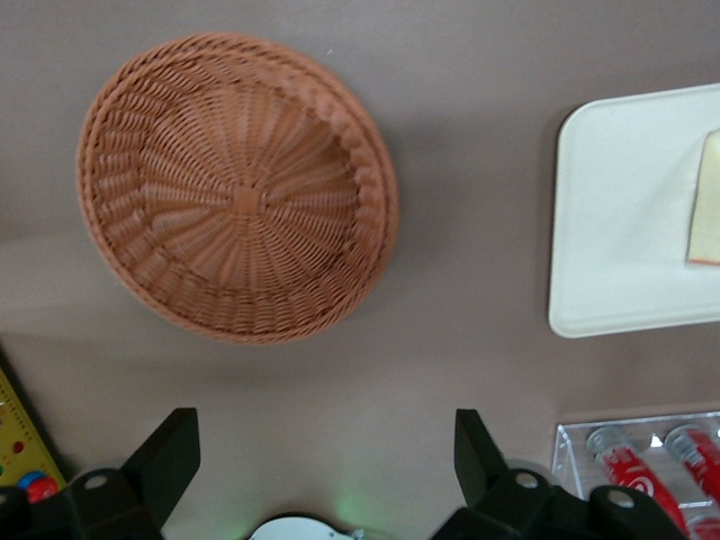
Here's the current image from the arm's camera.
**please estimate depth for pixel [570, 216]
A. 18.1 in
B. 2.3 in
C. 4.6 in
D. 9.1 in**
A

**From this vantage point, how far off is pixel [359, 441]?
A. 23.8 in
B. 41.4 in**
A

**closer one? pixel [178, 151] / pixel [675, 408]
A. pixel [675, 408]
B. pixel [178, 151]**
B

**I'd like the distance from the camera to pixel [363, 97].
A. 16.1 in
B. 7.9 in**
A

